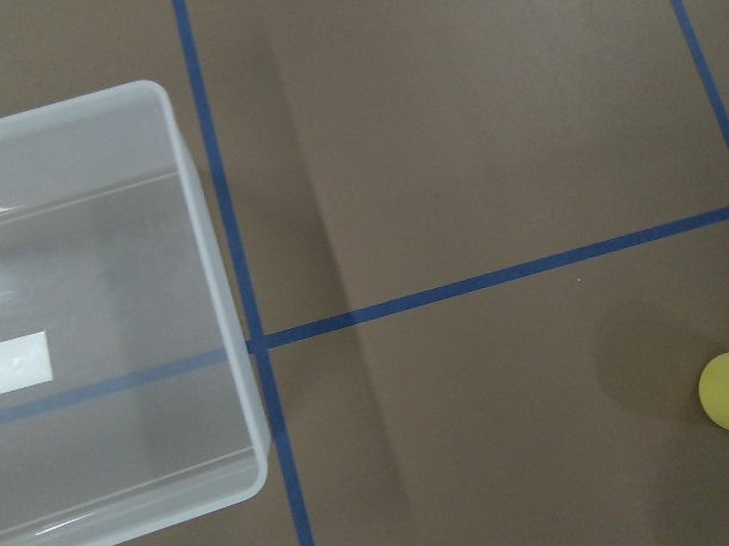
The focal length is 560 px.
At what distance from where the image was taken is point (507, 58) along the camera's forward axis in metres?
0.412

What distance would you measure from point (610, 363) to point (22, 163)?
1.362 ft

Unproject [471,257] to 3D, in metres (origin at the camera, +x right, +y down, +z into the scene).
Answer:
(0.074, -0.011, 0.389)

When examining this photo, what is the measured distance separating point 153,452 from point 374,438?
0.456 ft

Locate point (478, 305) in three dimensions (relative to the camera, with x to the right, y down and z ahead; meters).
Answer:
(0.078, 0.022, 0.384)

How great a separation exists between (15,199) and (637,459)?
44.7 centimetres

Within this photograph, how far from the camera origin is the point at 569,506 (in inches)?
14.59

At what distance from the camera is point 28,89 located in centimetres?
37.6

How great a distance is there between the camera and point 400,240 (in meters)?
0.386

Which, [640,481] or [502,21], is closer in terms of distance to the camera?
[640,481]

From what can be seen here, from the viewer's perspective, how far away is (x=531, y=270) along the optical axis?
39.1cm

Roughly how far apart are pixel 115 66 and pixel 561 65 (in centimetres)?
31.6

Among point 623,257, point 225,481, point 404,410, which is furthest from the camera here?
point 623,257

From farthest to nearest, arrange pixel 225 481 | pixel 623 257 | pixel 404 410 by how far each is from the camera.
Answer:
pixel 623 257, pixel 404 410, pixel 225 481

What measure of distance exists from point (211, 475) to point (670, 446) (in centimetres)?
30.8

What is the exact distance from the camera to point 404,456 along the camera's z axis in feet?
1.198

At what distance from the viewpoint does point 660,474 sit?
378mm

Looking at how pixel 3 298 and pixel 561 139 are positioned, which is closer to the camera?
pixel 3 298

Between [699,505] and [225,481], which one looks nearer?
[225,481]

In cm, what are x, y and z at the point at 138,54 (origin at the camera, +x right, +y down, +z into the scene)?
(-15.4, -14.8, 38.6)

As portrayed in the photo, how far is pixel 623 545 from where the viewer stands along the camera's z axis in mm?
370

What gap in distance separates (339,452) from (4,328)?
224mm

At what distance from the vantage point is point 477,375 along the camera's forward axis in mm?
377
